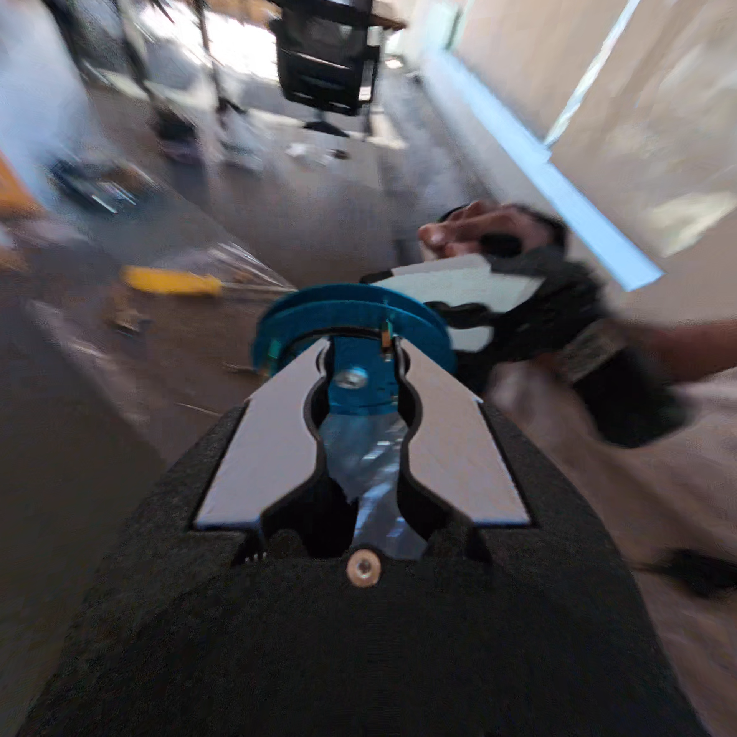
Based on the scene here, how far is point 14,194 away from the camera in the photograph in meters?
0.281

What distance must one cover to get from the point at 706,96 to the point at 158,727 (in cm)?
218.0

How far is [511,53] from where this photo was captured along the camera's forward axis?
2456 millimetres

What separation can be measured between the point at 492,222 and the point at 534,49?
3167mm

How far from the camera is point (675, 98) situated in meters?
1.358

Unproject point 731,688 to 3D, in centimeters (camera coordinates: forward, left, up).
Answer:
(20.1, -23.6, -20.8)

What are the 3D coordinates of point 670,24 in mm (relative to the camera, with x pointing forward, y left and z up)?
(1378, -1347, 1532)

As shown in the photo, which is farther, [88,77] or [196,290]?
[88,77]

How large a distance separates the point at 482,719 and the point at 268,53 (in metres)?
4.721

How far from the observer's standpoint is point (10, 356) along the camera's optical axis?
0.711 ft

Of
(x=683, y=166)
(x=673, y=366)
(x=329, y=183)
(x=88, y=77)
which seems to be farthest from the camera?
(x=88, y=77)

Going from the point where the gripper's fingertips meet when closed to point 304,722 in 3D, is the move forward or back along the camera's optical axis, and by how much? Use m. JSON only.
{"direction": "back", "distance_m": 0.115}

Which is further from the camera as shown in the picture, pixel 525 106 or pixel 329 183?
pixel 525 106

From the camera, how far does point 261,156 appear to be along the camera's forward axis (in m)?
0.448

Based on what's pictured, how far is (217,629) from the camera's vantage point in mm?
45

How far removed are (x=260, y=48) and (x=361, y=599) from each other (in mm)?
4766

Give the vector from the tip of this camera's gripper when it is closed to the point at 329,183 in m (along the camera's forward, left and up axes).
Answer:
(0.294, 0.056, 0.252)

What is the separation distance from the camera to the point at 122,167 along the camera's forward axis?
0.332 metres

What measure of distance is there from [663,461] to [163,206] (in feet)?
1.797

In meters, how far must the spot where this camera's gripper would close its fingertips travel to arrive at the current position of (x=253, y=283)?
0.198

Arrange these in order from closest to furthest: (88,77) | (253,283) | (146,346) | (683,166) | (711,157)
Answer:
(146,346)
(253,283)
(711,157)
(683,166)
(88,77)

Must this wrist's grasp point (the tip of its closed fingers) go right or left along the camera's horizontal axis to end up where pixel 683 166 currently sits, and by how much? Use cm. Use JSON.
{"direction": "right", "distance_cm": 135.4}

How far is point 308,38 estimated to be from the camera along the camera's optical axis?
1.614 m

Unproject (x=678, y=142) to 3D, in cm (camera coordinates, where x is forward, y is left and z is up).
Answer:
(134.9, -135.2, 98.4)

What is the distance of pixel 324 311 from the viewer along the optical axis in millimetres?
145

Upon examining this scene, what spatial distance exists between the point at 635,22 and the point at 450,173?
1202 millimetres
